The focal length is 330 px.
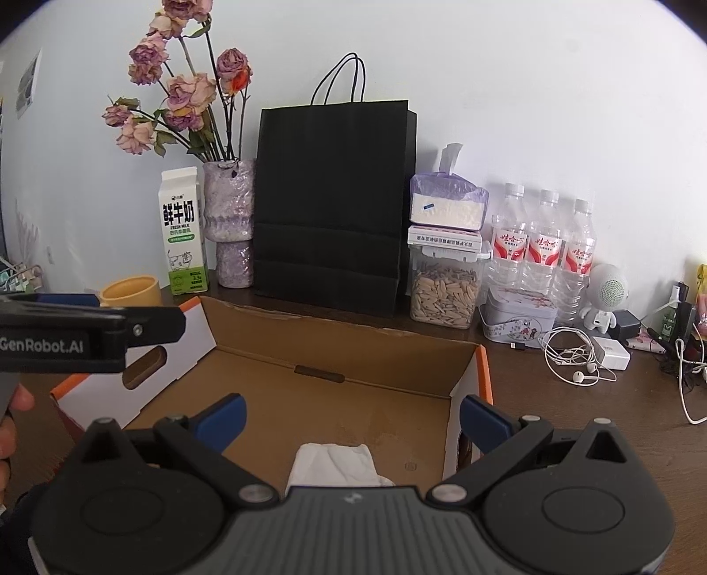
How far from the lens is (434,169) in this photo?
0.49m

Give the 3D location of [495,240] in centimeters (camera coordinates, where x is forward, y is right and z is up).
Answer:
(46.8, 21.8, 12.2)

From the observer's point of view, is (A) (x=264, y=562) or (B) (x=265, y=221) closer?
(A) (x=264, y=562)

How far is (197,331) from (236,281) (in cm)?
24.0

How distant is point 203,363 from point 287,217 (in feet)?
0.88

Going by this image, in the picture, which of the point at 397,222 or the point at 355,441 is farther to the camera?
the point at 397,222

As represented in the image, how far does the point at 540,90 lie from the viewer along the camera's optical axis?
377 mm

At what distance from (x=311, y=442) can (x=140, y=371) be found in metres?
0.19

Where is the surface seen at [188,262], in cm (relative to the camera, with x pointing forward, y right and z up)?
(53.5, -29.9, 10.2)

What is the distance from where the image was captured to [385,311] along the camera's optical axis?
499 millimetres

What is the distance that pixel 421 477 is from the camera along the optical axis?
0.770ft

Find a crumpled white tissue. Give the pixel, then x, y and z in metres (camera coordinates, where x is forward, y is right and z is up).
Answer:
(336, 462), at (0.236, -0.014, -0.110)

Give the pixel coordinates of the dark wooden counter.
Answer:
(639,408)

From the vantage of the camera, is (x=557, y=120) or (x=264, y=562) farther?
(x=557, y=120)

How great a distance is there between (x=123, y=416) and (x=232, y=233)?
1.215 feet

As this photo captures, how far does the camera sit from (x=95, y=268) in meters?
0.90

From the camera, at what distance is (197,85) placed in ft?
1.16

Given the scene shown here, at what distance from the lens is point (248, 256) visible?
1.883 feet

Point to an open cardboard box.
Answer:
[336, 367]

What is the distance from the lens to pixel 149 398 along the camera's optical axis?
28.3 centimetres
